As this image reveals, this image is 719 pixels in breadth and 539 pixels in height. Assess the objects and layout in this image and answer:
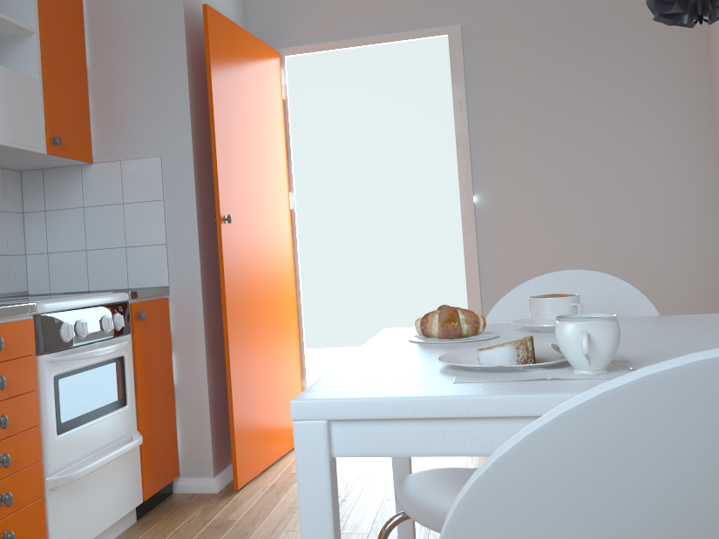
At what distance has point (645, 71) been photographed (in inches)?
148

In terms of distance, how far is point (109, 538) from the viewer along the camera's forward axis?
2.66 metres

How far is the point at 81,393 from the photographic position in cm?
248

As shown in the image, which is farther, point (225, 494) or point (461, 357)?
point (225, 494)

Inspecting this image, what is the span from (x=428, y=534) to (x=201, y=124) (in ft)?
6.20

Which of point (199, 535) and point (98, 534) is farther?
point (199, 535)

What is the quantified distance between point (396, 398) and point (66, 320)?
1783 millimetres

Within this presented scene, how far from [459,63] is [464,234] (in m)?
0.86

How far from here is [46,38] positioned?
2928 millimetres

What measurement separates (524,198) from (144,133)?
1.86 m

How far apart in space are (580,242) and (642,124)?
63 centimetres

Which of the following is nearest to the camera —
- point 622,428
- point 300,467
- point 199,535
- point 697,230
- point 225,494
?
point 622,428

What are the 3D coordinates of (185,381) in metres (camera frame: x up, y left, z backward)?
(-0.47, 0.73, -3.21)

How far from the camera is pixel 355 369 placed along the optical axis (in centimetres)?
113

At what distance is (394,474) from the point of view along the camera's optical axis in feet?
5.57

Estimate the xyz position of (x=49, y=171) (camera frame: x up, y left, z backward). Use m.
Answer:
(0.43, 1.36, -3.28)

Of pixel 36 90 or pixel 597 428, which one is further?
pixel 36 90

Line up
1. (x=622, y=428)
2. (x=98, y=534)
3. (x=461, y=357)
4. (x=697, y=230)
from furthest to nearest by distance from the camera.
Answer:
(x=697, y=230) → (x=98, y=534) → (x=461, y=357) → (x=622, y=428)

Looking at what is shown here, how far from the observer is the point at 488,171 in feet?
12.8

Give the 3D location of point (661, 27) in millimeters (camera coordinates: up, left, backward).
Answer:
(1151, -1430, -3738)

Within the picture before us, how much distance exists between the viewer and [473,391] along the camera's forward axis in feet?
2.97

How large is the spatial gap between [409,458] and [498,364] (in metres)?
0.70

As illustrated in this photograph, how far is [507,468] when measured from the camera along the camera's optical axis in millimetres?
501
